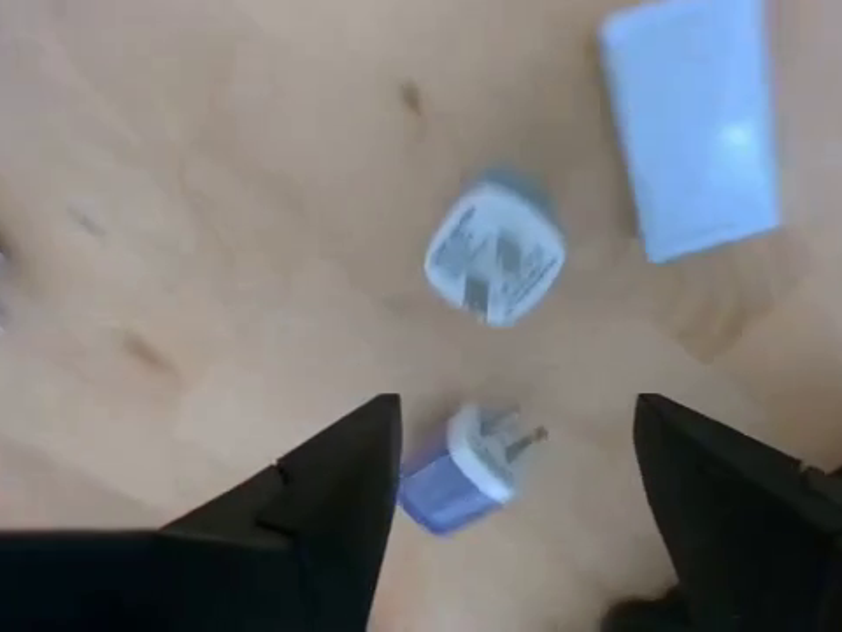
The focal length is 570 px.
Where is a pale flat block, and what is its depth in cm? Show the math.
Location: (692, 122)
Edge pixels: (619, 135), (771, 123)
Size in the image = √((771 - 619)² + (135 - 123)²) = 152 px
Actual size ≈ 4.0 cm
Distance = focal length × actual size / size in the image = 570 × 4.0 / 152 = 15.0 cm
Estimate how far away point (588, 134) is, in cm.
15.9
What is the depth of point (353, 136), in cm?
16.3
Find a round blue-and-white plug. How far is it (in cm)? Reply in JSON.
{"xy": [495, 255], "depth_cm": 14.4}
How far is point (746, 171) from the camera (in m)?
0.148
